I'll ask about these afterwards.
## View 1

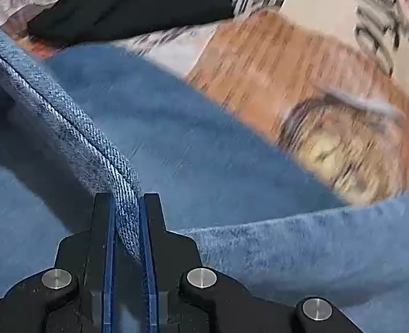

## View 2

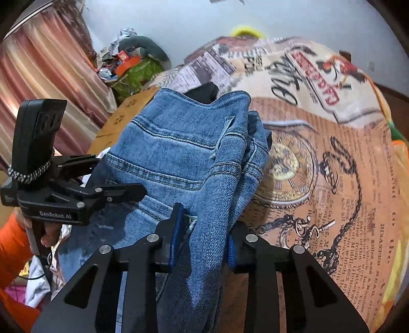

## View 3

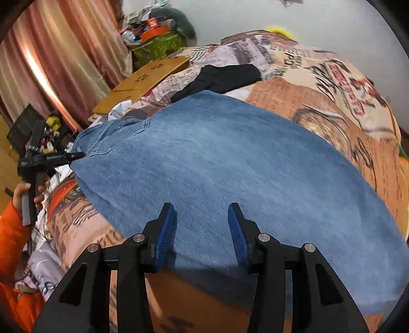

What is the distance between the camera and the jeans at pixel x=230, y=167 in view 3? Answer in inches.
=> 6.0 inches
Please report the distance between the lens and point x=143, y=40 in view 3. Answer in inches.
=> 42.2 inches
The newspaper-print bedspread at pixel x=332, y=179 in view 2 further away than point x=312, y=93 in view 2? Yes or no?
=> no
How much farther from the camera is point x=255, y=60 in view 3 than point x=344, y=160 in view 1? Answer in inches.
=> 7.5 inches
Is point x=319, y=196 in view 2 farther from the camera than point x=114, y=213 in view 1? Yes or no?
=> yes
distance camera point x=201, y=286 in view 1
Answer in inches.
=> 3.0 inches
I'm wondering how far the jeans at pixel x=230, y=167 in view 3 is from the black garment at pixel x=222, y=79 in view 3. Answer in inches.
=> 14.7 inches
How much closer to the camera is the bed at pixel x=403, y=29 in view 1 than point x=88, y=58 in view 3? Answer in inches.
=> 22.5 inches
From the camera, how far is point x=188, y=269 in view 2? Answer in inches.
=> 3.4 inches
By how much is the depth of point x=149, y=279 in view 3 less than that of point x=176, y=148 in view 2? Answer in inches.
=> 2.5 inches
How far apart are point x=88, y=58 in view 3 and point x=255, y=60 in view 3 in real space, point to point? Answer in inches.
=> 62.0 inches
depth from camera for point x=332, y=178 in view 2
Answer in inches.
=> 6.5 inches
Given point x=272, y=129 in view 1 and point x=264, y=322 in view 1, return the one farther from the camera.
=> point x=272, y=129 in view 1
